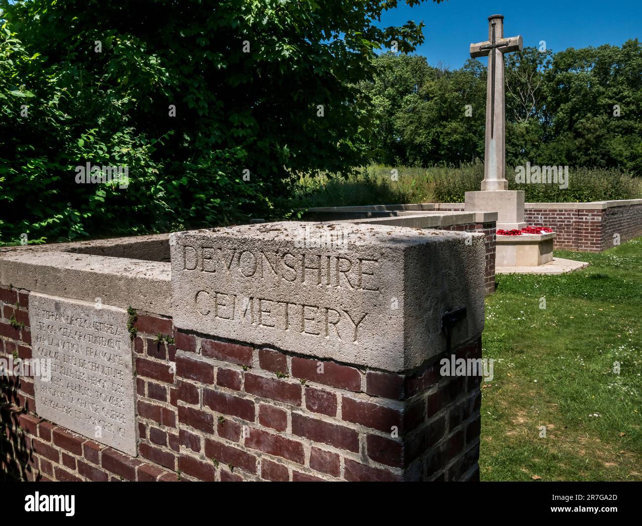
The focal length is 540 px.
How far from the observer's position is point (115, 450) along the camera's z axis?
2.75 meters

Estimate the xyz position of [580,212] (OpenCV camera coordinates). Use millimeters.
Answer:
(6994, -1371, 14570)

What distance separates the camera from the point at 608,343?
19.1ft

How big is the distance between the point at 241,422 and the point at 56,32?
6.98 metres

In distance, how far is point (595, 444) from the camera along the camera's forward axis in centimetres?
371

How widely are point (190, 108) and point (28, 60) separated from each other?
260 centimetres

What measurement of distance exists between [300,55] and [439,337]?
20.3 ft

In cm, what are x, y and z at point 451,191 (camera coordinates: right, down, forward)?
(413, -226, 1717)

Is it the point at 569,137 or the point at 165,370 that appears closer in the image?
the point at 165,370

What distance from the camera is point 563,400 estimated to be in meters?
4.38

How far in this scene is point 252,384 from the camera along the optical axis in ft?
6.56

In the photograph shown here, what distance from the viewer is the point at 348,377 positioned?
176 centimetres

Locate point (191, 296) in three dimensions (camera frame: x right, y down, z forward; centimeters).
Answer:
(-51, 13, 215)

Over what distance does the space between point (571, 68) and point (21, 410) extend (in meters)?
48.7

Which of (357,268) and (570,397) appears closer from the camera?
(357,268)

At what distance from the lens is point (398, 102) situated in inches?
1646

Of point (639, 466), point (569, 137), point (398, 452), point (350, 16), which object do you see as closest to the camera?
point (398, 452)

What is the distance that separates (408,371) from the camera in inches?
65.4

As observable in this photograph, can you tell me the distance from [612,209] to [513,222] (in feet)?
16.4

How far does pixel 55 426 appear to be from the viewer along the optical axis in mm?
3021

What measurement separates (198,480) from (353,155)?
23.7 feet

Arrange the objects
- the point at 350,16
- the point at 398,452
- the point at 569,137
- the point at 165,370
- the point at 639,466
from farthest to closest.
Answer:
1. the point at 569,137
2. the point at 350,16
3. the point at 639,466
4. the point at 165,370
5. the point at 398,452

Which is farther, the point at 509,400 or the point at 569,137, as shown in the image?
the point at 569,137
